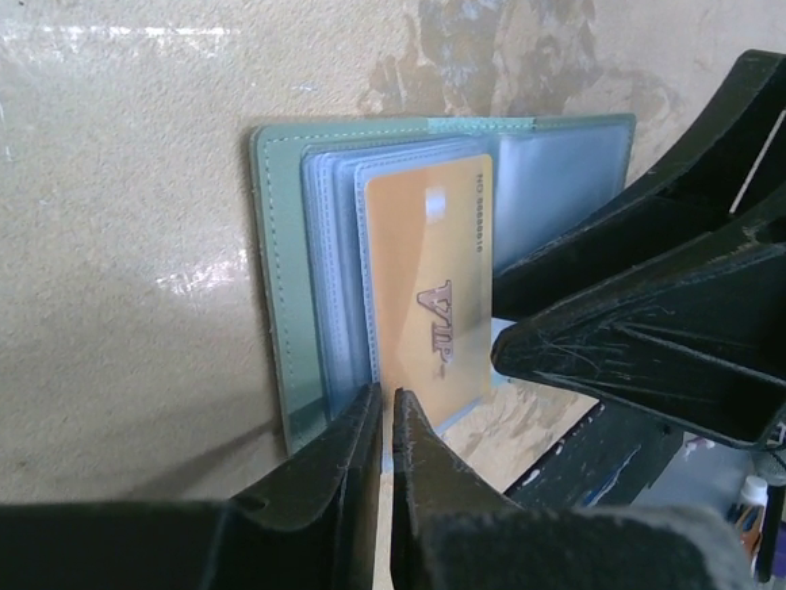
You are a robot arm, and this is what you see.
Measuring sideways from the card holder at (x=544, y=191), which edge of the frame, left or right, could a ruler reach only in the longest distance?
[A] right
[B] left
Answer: B
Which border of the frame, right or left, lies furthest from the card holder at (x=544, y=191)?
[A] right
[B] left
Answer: B
